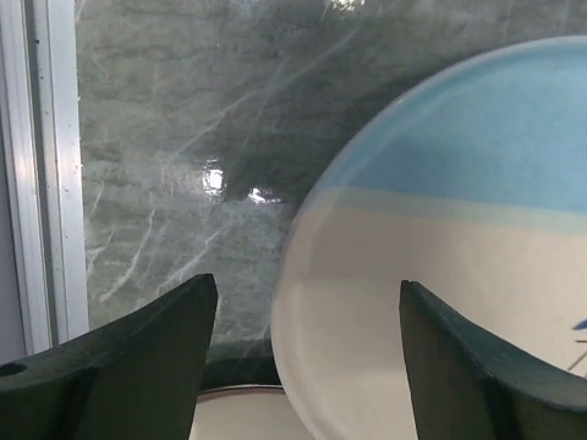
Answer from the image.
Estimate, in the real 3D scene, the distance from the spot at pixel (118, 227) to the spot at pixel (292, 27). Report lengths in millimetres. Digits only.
115
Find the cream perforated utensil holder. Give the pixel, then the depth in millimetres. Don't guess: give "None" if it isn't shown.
None
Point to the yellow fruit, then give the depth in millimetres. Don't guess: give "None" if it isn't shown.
None
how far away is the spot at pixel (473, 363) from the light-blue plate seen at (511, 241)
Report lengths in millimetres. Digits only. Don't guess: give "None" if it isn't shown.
106
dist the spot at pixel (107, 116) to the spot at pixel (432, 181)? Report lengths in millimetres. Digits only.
133
